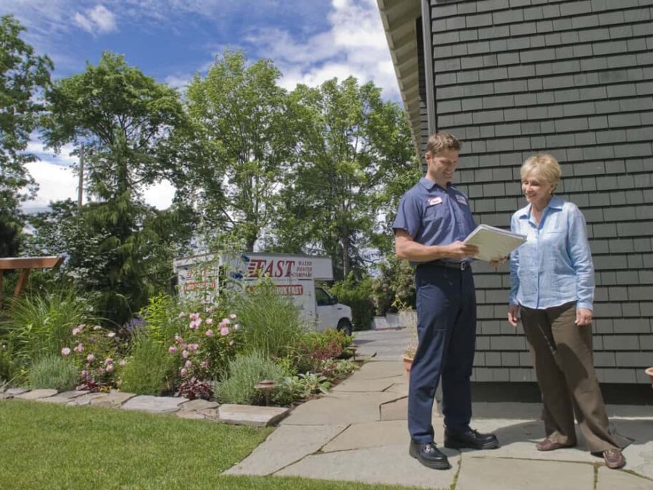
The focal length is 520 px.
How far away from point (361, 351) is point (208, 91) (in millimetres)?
19760

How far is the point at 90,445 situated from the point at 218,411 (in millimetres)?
997

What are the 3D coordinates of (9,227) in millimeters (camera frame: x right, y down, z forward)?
(-7894, -449, 12875)

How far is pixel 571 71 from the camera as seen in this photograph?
3789 mm

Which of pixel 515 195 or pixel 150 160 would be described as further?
pixel 150 160

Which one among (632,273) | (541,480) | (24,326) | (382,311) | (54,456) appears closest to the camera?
(541,480)

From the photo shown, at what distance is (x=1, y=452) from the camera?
308cm

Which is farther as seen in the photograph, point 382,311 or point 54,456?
point 382,311

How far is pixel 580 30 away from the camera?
150 inches

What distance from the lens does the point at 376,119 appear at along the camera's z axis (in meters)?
27.1

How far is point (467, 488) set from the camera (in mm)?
2322

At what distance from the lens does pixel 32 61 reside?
63.8 ft

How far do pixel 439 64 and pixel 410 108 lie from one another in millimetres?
4951

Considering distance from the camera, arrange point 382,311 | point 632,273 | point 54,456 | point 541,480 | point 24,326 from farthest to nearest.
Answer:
point 382,311 > point 24,326 > point 632,273 > point 54,456 > point 541,480

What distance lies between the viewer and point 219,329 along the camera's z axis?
5.21m

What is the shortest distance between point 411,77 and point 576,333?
18.3 ft

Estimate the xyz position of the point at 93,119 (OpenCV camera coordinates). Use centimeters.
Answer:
(-1011, -542, 2239)

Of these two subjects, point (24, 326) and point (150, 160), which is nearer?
point (24, 326)

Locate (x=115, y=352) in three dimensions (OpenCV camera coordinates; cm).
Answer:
(-243, 123, 595)

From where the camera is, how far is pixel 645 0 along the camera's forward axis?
3.76 metres

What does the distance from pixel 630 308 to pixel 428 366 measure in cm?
179

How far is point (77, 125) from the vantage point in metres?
22.3

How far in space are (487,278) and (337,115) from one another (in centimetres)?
2489
